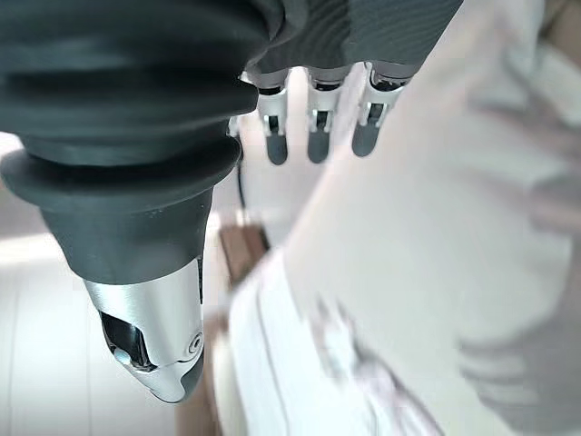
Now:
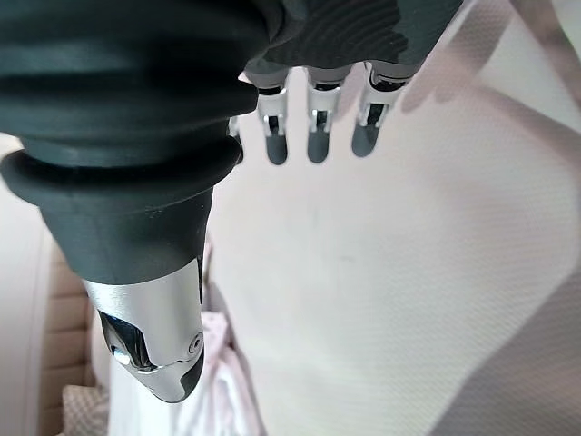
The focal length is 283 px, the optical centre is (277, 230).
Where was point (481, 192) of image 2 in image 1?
[548, 232]
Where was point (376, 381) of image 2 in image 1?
[521, 361]
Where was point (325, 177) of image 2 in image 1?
[439, 242]
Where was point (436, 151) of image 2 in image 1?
[510, 214]
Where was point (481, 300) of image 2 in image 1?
[571, 297]
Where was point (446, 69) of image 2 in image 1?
[498, 163]
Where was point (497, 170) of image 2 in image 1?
[553, 216]
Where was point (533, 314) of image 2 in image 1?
out of view
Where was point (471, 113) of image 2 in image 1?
[524, 185]
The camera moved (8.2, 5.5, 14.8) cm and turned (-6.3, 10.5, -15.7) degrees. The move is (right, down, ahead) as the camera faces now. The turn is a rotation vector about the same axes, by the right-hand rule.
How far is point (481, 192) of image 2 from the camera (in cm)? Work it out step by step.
Same point in image 1: (548, 232)
Lens distortion: small
Corrected for the turn = (548, 232) rotated by (6.3, -10.5, 15.7) degrees = (457, 260)
Parallax in y = 260 - 192 = 68 px
Pixels from centre = 260 - 230 = 30 px
Depth = (focal length · move down - pixels from centre · move ahead) / parallax = (283 · 5.5 - 30 · 14.8) / 68 = (1556.5 - 444) / 68 = 1112.5 / 68 = 16.4 cm
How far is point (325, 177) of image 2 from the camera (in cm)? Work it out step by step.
Same point in image 1: (439, 242)
Lens distortion: small
Corrected for the turn = (439, 242) rotated by (6.3, -10.5, 15.7) degrees = (372, 245)
Parallax in y = 245 - 177 = 68 px
Pixels from centre = 245 - 230 = 15 px
Depth = (focal length · move down - pixels from centre · move ahead) / parallax = (283 · 5.5 - 15 · 14.8) / 68 = (1556.5 - 222) / 68 = 1334.5 / 68 = 19.6 cm
